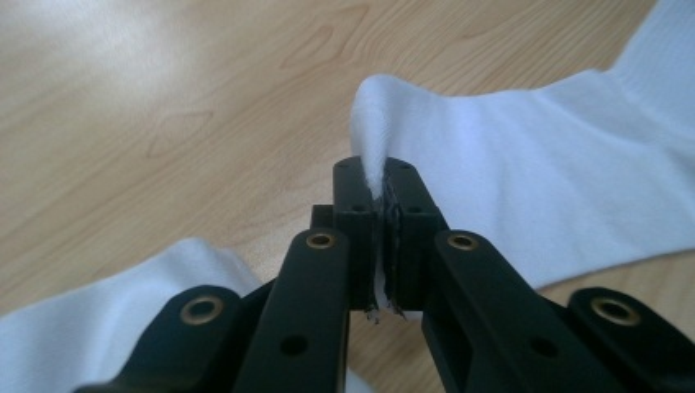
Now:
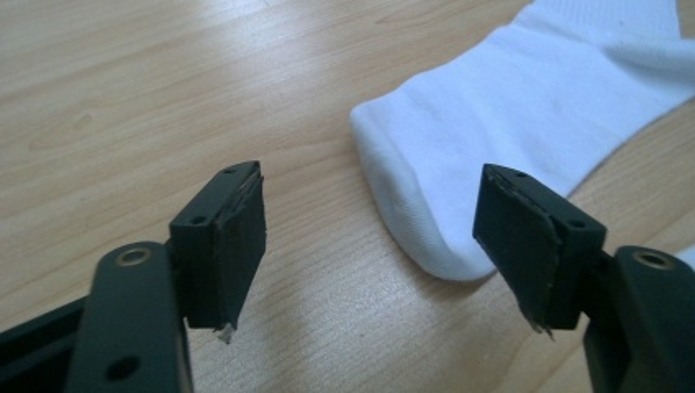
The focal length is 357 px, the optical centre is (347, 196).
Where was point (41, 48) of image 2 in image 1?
out of view
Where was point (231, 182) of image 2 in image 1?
on the gripper
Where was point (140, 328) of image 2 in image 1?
on the gripper
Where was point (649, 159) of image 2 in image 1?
out of view
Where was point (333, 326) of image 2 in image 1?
out of view
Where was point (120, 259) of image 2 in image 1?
on the gripper
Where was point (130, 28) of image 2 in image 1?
out of view
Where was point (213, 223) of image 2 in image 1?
on the gripper
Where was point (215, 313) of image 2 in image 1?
on the gripper
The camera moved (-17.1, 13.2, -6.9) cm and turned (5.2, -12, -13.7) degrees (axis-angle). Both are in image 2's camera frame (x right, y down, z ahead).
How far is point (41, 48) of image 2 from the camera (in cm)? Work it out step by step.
Same point in image 1: out of view, so can't triangulate
Estimated depth ≈ 19.4 cm
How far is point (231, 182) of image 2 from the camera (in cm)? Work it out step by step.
Same point in image 1: it moves with the camera, so can't triangulate
Estimated depth ≈ 8.7 cm
